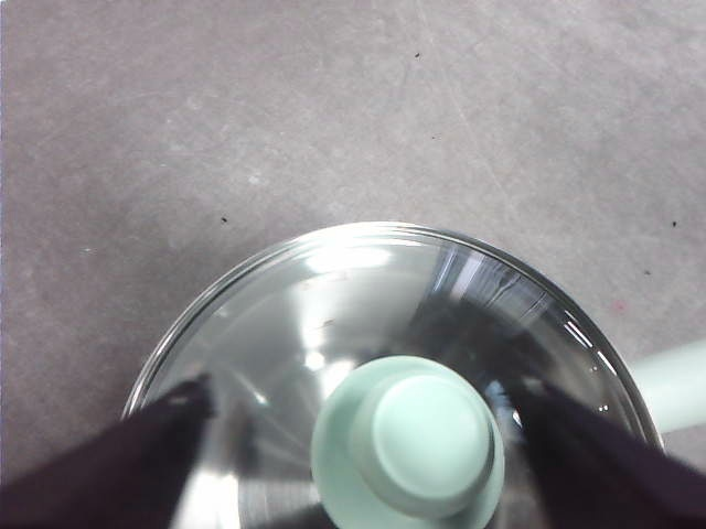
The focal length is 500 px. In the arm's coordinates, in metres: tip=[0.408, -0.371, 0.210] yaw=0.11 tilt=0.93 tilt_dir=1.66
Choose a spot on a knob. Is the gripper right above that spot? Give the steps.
Knob: pixel (407, 446)
Going straight down, the gripper lands at: (365, 385)
Error right in the image ~ 0.008 m
Error up in the image ~ -0.016 m
Image right, in the arm's axes = (cos(yaw), sin(yaw)) = (cos(0.11), sin(0.11)) = (0.994, 0.110)
Image up, in the arm's axes = (-sin(yaw), cos(yaw)) = (-0.110, 0.994)
Move = error right * image right + error up * image up = 0.008 * (0.994, 0.110) + (-0.016) * (-0.110, 0.994) = (0.010, -0.015) m
New position = tip + move = (0.408, -0.371) + (0.010, -0.015) = (0.418, -0.386) m
Distance to move = sqrt(0.010**2 + (-0.015)**2) = 0.018 m
Lined up (within 0.02 m)? 0.018 < 0.02, so yes
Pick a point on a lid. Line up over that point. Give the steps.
Lid: pixel (331, 298)
Going straight down, the gripper lands at: (365, 385)
Error right in the image ~ -0.010 m
Error up in the image ~ 0.038 m
Image right, in the arm's axes = (cos(yaw), sin(yaw)) = (cos(0.11), sin(0.11)) = (0.994, 0.110)
Image up, in the arm's axes = (-sin(yaw), cos(yaw)) = (-0.110, 0.994)
Move = error right * image right + error up * image up = -0.010 * (0.994, 0.110) + 0.038 * (-0.110, 0.994) = (-0.014, 0.037) m
New position = tip + move = (0.408, -0.371) + (-0.014, 0.037) = (0.394, -0.334) m
Distance to move = sqrt((-0.014)**2 + 0.037**2) = 0.040 m
Lined up before moving (within 0.02 m)? 0.040 >= 0.02, so no
